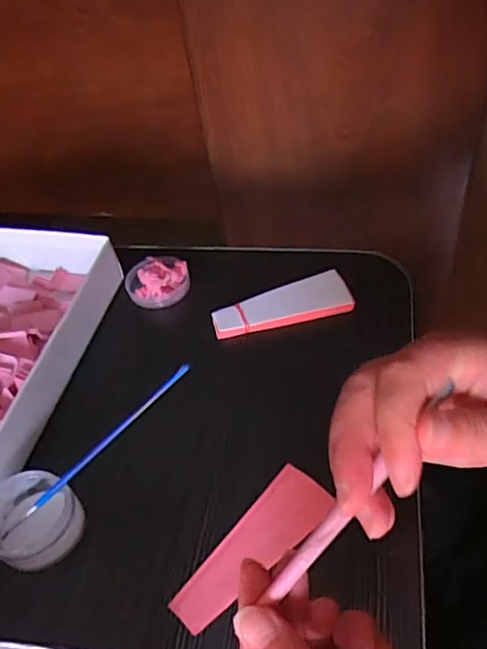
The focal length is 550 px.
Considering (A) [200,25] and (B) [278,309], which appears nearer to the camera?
(B) [278,309]

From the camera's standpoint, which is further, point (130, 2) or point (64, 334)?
point (130, 2)

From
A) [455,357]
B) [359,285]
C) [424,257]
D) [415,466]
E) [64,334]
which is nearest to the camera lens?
[415,466]

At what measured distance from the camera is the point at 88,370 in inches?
17.15

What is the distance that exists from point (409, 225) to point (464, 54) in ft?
0.813

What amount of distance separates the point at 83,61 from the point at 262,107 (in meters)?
0.250

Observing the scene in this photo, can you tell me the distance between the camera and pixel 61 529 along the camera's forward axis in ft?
1.045

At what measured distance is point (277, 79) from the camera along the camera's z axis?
2.139ft

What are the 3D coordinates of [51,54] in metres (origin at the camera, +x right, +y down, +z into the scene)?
(-0.242, -0.343, 0.753)

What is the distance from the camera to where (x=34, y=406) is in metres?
0.379

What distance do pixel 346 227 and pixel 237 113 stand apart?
0.705 ft

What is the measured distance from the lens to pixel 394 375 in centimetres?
21.5

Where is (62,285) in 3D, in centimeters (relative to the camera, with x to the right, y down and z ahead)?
(-15.5, -3.2, 49.7)

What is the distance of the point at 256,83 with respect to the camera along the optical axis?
0.659 metres

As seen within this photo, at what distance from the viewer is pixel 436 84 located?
2.013ft

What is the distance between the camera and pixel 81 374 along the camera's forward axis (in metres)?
0.434

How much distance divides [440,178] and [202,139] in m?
0.321

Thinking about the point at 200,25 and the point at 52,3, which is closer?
the point at 200,25

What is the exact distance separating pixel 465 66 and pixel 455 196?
7.56 inches

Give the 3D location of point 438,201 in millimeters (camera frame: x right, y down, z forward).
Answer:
(272, -170, 753)

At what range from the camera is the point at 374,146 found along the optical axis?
2.295 ft

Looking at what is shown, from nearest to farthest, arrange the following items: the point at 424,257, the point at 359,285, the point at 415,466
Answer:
1. the point at 415,466
2. the point at 359,285
3. the point at 424,257

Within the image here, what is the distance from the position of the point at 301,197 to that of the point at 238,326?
15.41 inches
